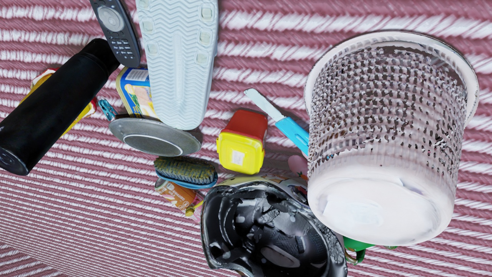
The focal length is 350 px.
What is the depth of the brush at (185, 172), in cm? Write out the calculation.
Opposite edges: (154, 165), (217, 177)
Physical size across the line of sight ≈ 14.0 cm
Size in pixels = √((217 - 154)² + (177 - 165)²) = 64 px
Distance = focal length · physical size / size in pixels = 350 · 14.0 / 64 = 76.6 cm
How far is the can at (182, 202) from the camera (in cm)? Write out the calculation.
Opposite edges: (155, 184), (202, 208)
Physical size across the line of sight ≈ 12.7 cm
Size in pixels = √((202 - 155)² + (208 - 184)²) = 53 px
Distance = focal length · physical size / size in pixels = 350 · 12.7 / 53 = 83.9 cm
